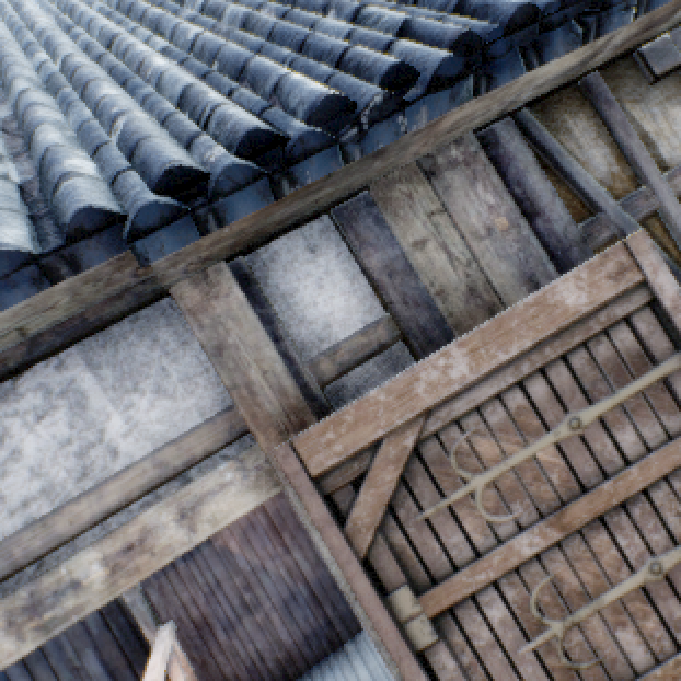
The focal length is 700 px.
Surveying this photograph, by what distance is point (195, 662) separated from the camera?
276 inches

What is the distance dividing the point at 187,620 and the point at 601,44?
6558 mm

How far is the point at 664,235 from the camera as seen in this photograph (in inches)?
92.9

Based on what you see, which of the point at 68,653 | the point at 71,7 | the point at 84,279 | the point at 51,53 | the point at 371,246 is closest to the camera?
the point at 84,279

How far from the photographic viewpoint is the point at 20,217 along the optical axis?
5.24 feet

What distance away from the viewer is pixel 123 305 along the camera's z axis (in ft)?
6.69

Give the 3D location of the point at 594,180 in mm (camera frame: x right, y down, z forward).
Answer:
(879, -555, 2310)

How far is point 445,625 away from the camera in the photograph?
1.94 m

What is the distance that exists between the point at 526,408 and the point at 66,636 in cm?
671

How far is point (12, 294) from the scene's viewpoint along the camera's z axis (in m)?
1.49

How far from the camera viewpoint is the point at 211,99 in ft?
5.66

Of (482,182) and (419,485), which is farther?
(482,182)

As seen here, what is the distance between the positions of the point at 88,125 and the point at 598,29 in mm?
1411

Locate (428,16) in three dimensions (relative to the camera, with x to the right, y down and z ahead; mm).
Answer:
(247, -905, 1876)

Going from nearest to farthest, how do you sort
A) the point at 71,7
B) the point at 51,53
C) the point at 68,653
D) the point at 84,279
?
the point at 84,279 < the point at 51,53 < the point at 71,7 < the point at 68,653

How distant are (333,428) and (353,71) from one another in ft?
3.08

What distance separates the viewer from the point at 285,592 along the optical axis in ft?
23.6

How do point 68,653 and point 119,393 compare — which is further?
point 68,653

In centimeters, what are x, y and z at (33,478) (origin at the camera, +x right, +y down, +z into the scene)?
(-81, 36, 200)

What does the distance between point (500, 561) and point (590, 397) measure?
1.67 feet

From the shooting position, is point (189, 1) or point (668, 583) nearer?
point (668, 583)

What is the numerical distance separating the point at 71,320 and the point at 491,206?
1320 mm

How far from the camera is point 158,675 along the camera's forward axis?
213 inches
